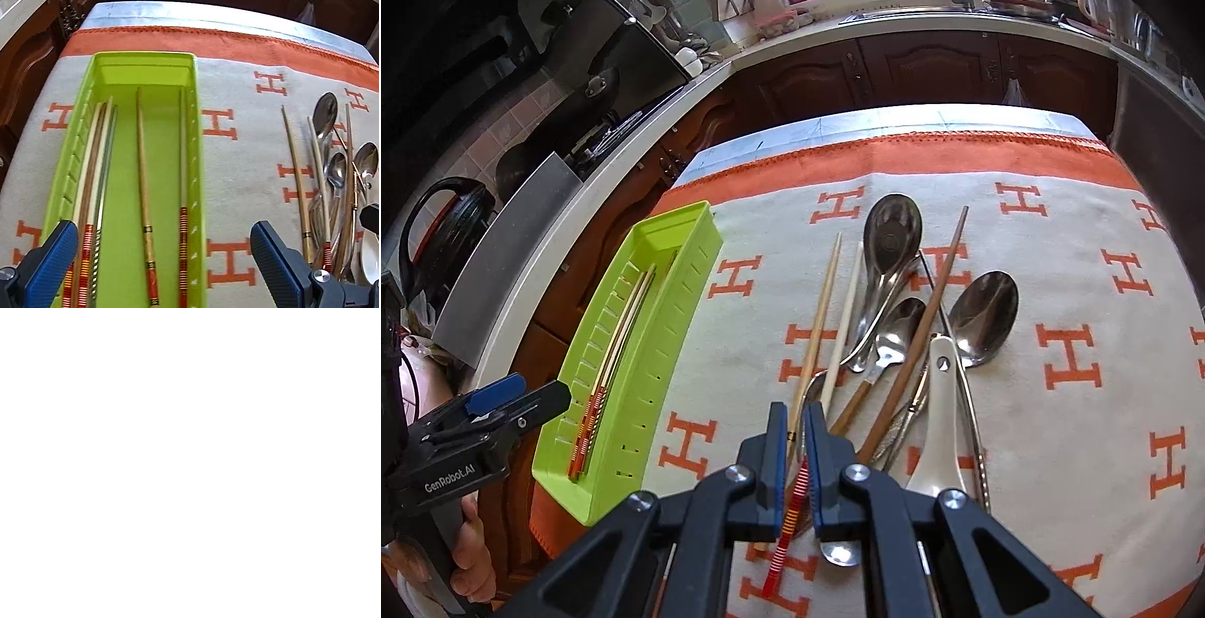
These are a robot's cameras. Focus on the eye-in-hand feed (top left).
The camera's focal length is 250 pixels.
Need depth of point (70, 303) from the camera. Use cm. About 15.7cm from the camera.
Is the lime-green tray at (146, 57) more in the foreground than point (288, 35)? yes
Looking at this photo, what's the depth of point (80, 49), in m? I'd estimate 0.330m.
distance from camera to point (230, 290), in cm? Looks like 18.6cm.
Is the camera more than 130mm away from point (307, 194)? yes
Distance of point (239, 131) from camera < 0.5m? yes
